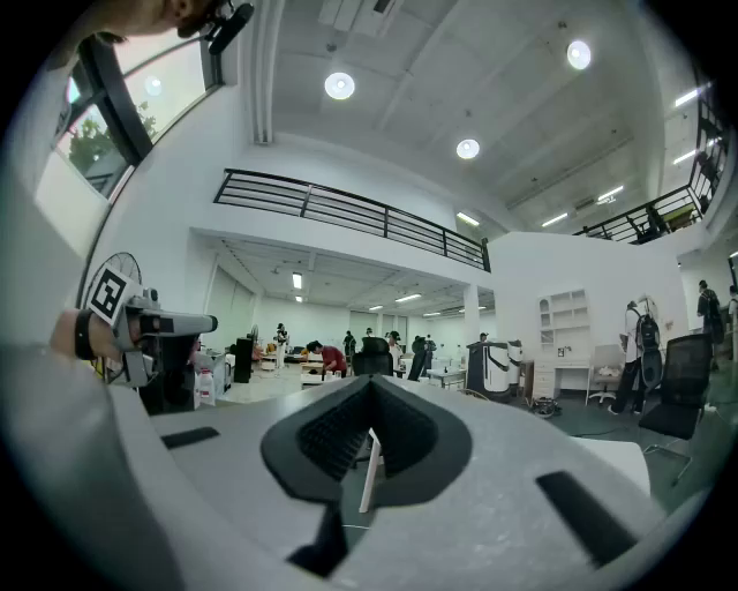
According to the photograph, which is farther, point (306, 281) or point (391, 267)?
point (306, 281)

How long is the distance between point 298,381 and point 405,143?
23.559 feet

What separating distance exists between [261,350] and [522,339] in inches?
294.87

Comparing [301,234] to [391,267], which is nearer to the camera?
[301,234]

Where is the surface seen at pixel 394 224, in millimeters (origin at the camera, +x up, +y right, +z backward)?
(1339, 497, -3400)

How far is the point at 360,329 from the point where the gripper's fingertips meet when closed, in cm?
754.5

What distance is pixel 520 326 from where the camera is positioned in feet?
9.888

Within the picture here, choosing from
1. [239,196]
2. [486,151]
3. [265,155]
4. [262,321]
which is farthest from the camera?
[262,321]

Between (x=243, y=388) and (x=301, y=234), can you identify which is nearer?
(x=301, y=234)

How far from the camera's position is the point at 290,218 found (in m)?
2.464

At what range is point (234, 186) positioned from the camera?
2.351m

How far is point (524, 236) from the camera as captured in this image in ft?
10.344

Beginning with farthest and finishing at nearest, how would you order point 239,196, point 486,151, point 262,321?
point 262,321 > point 486,151 > point 239,196

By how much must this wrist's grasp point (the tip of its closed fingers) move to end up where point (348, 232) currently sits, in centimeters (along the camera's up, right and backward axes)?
(100.3, -35.4, -266.9)

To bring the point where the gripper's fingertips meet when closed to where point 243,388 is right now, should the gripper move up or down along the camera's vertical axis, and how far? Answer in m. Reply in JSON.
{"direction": "down", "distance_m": 2.122}

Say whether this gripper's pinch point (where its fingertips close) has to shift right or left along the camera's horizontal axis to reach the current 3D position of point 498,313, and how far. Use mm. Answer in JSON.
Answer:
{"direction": "right", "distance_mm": 3113}

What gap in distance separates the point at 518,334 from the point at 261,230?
17.212ft

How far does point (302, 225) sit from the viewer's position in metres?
2.521

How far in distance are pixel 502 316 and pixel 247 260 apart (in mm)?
6310

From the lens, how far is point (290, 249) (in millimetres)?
3158

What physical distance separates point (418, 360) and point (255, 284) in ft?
19.697

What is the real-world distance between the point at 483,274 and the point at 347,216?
348.7 centimetres

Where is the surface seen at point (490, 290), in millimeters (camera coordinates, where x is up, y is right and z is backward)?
(-11, 3086, -3939)

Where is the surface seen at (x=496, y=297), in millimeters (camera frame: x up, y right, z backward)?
(-183, 3138, -3770)

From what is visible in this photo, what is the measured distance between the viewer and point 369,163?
3.537m

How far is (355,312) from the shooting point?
7.505 meters

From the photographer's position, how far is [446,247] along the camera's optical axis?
154.90 inches
